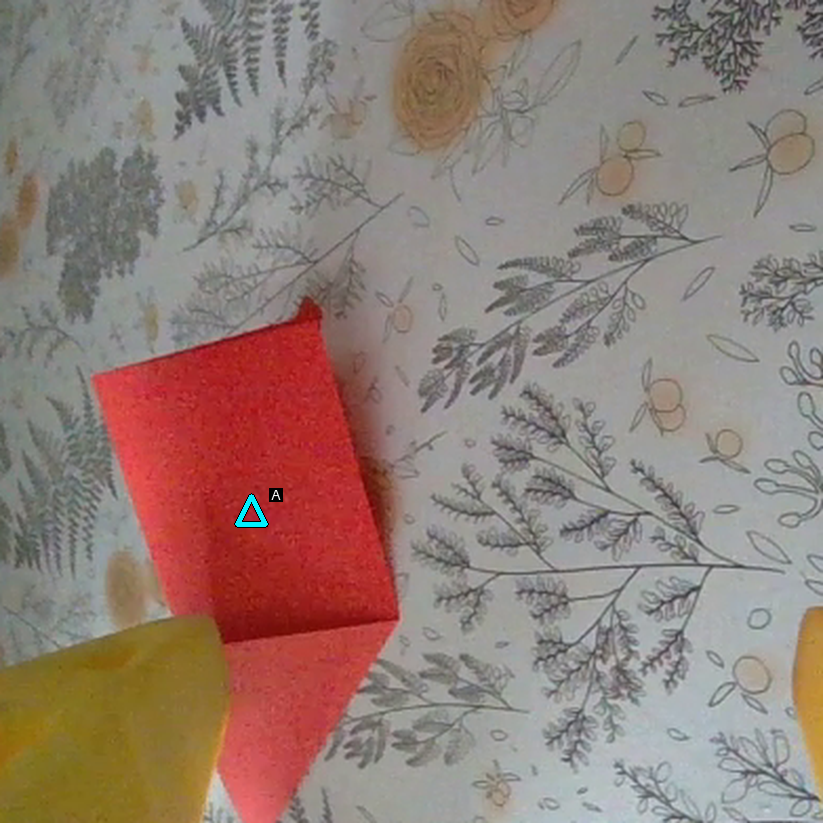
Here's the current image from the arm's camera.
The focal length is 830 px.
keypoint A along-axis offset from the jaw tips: 0.156 m
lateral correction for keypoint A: Left
